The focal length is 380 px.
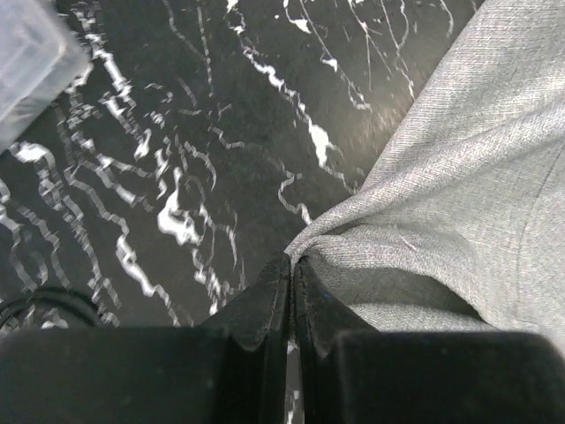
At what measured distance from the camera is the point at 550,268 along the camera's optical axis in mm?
238

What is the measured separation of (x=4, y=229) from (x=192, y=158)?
0.612 feet

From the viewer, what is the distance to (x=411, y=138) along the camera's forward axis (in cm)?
22.5

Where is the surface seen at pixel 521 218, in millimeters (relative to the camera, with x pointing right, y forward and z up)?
(154, 238, -4)

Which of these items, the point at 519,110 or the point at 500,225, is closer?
the point at 519,110

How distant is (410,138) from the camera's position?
22.5cm

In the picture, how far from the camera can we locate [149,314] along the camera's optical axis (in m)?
0.310

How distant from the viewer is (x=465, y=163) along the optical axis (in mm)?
222

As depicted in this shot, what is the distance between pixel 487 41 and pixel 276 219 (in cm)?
17.1

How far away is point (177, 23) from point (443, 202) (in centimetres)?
22.5

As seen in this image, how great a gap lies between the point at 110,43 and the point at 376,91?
0.203 metres

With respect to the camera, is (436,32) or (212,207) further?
(212,207)

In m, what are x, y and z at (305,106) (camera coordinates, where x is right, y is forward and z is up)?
(0.016, 0.264, 0.073)

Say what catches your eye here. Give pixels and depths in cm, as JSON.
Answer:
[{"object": "soft light-grey square napkin", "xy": [548, 177], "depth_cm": 23.0}]

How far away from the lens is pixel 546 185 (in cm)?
23.2

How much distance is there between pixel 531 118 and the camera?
0.215m

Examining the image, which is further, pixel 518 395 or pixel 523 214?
pixel 523 214

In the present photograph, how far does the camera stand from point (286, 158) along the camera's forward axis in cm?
27.1
